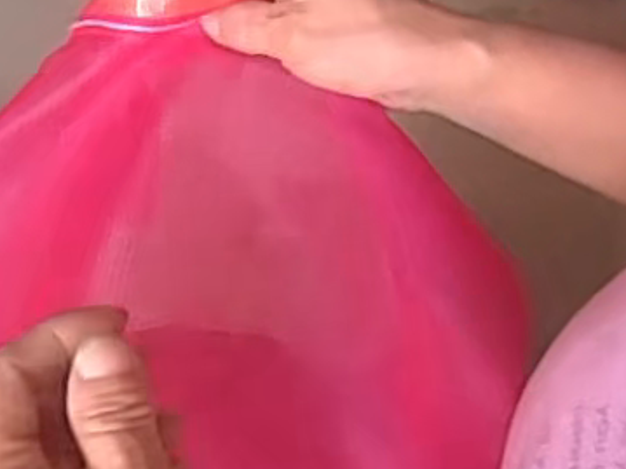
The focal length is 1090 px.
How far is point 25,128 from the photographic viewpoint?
18.93 inches

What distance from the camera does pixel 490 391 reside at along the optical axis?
438 millimetres

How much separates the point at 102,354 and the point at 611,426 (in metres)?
0.155

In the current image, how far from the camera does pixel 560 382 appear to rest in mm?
366

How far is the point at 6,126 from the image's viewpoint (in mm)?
480

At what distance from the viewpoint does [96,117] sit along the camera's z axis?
48.2 centimetres

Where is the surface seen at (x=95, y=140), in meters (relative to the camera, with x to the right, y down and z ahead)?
(-0.096, -0.042, 0.484)

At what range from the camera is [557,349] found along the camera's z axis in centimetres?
38.2

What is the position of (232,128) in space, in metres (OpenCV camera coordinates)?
(-0.033, -0.045, 0.457)

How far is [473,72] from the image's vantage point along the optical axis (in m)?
0.454

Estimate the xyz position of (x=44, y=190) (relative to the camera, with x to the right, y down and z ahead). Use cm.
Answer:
(-11.9, -2.0, 48.9)

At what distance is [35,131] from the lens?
0.481m

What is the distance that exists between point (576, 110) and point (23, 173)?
24.4cm

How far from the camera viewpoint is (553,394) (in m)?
0.367
